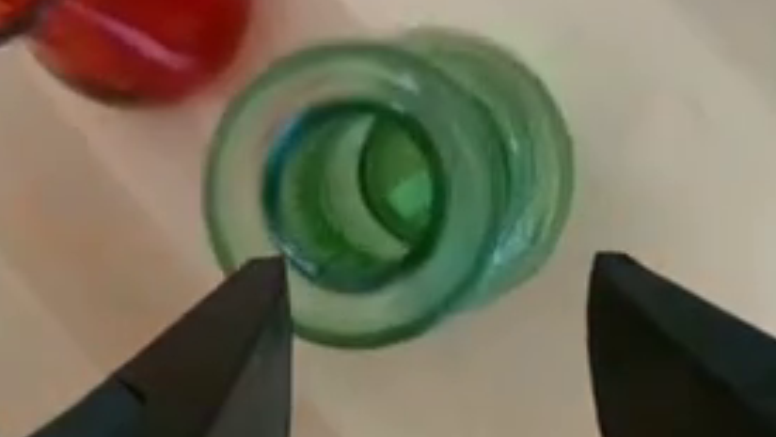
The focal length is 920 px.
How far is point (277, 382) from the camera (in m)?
0.088
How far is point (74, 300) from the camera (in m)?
0.312
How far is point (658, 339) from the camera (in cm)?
8.6
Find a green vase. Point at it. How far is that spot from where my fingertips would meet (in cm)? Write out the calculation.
Where the fingertips would meet: at (442, 296), depth ≈ 10.9 cm
Green vase: at (430, 241), depth ≈ 15.4 cm
Ahead = object depth − fingertip depth = 15.4 − 10.9 = 4.5 cm
Right of the fingertips ≈ 0.2 cm
Down from the fingertips ≈ -0.2 cm
Total distance = √(ahead² + right² + down²) = √(4.5² + 0.2² + (-0.2)²) = 4.5 cm
